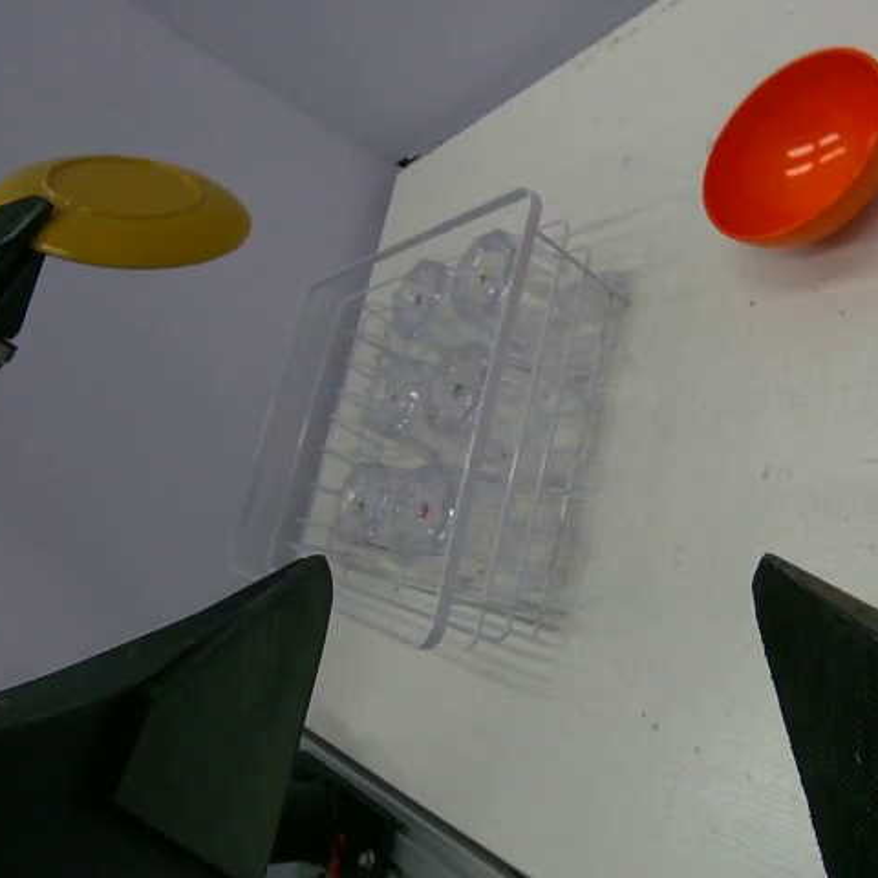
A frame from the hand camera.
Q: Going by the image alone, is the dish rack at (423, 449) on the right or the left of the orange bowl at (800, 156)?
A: left
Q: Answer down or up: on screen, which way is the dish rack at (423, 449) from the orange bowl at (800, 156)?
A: down
